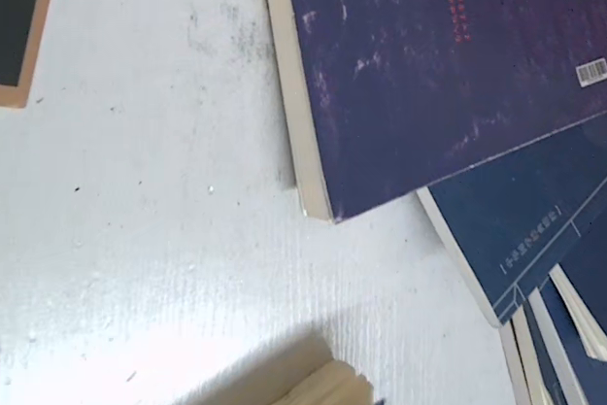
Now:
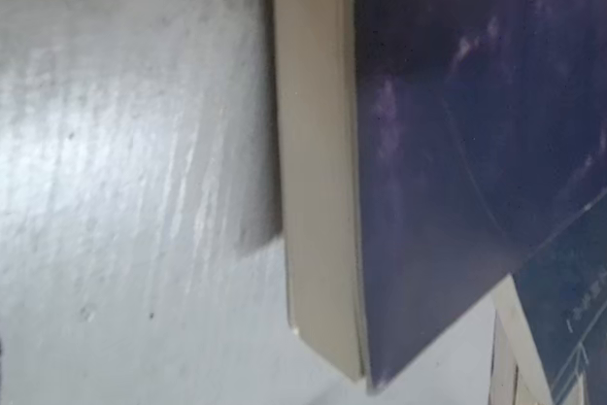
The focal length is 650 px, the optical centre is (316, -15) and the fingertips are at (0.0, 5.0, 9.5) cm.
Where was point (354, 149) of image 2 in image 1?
[308, 102]
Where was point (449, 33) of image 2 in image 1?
[350, 57]
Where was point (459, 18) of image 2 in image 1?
[355, 51]
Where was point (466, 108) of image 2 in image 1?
[369, 94]
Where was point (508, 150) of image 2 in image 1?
[402, 119]
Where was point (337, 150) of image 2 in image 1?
[302, 105]
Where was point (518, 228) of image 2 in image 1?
[416, 166]
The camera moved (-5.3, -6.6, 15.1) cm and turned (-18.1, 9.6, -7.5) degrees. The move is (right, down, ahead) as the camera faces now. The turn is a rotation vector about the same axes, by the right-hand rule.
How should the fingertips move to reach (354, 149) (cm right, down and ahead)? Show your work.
Match in image 1: (308, 102)
Lens distortion: small
Without the rotation = (308, 102) rotated by (18.1, -9.6, 7.5) degrees = (196, -114)
Disparity in y = -114 - 149 = -263 px
Pixels from centre = -114 - (-15) = -99 px
Depth = (focal length * move down - pixels from centre * move ahead) / disparity = (650 * (-6.6) - (-99) * 15.1) / (-263) = (-4290 - (-1494.9)) / (-263) = -2795.1 / (-263) = 10.6 cm
Right of the camera: about 0.6 cm
Down from the camera: about 2.5 cm
Offset = (right, down, depth) - fingertips = (0.6, 2.5, 10.6) - (0.0, 5.0, 9.5) = (0.6, -2.5, 1.1) cm
Would the fingertips close on that exact spot? no
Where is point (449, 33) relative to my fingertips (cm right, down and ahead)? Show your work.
Match in image 1: (350, 57)
Lens distortion: small
Without the rotation = (350, 57) rotated by (18.1, -9.6, 7.5) degrees = (244, -154)
Disparity in x = 244 - 449 = -205 px
Pixels from centre = 244 - 316 = -72 px
Depth = (focal length * move right - pixels from centre * move ahead) / disparity = (650 * (-5.3) - (-72) * 15.1) / (-205) = (-3445 - (-1087.2)) / (-205) = -2357.8 / (-205) = 11.5 cm
Right of the camera = (x - centre x) * depth / focal length = (449 - 316) * 11.5 / 650 = 2.4 cm
Down from the camera = (y - centre y) * depth / focal length = (33 - (-15)) * 11.5 / 650 = 0.8 cm
Offset = (right, down, depth) - fingertips = (2.4, 0.8, 11.5) - (0.0, 5.0, 9.5) = (2.4, -4.2, 2.0) cm
Would the fingertips close on that exact spot? no
